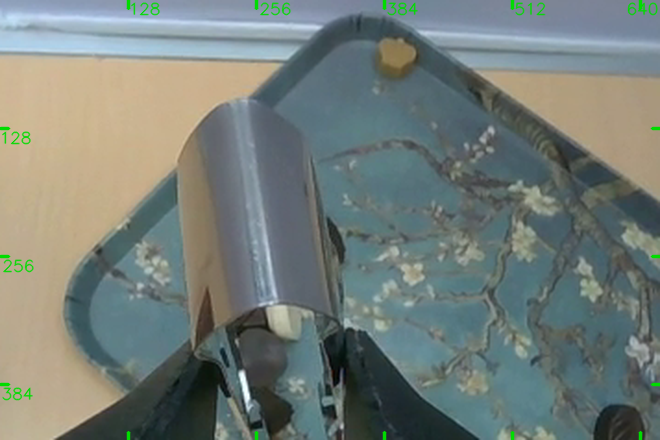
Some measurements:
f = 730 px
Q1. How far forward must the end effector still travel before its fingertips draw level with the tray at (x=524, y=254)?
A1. 21.4 cm.

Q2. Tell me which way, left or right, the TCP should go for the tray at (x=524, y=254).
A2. Right.

